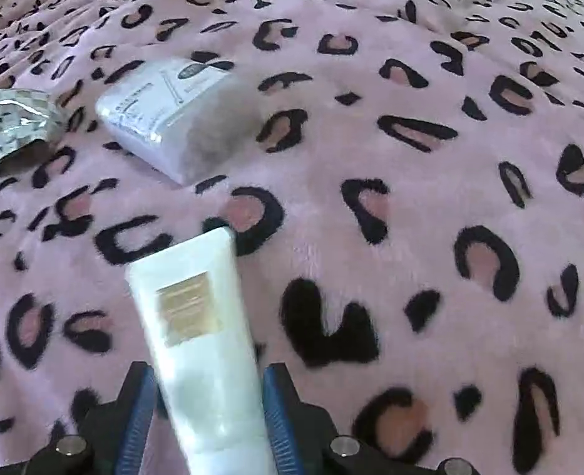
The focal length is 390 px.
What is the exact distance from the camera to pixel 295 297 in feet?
0.47

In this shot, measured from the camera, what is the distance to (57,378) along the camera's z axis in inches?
5.27

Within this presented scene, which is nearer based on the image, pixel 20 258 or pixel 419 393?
pixel 419 393

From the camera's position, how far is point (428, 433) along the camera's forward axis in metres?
0.12

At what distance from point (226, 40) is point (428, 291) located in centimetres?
23.8

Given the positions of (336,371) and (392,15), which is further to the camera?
(392,15)

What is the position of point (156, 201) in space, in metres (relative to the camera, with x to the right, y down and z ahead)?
(-0.066, -0.018, 0.180)

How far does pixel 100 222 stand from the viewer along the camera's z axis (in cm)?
17.6

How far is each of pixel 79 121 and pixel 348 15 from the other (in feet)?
0.72

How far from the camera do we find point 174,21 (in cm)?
29.6

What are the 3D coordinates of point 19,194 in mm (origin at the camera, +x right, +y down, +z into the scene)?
(-173, -32, 203)

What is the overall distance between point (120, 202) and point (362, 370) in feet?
0.46

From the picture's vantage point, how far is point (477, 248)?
5.95 inches

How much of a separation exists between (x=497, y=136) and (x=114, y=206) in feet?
0.69

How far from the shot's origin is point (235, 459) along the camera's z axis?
10.8 cm

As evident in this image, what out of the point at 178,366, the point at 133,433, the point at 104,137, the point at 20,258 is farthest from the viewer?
the point at 104,137

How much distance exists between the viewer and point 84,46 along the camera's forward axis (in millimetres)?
288

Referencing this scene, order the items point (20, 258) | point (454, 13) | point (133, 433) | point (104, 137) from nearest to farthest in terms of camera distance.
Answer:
point (133, 433) < point (20, 258) < point (104, 137) < point (454, 13)

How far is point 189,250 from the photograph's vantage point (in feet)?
0.44

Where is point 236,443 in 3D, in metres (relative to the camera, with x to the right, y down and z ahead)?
(-0.015, 0.066, 0.110)

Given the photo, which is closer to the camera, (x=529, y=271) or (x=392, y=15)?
(x=529, y=271)

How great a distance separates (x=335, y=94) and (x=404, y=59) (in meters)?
0.06

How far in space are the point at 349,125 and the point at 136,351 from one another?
153 millimetres
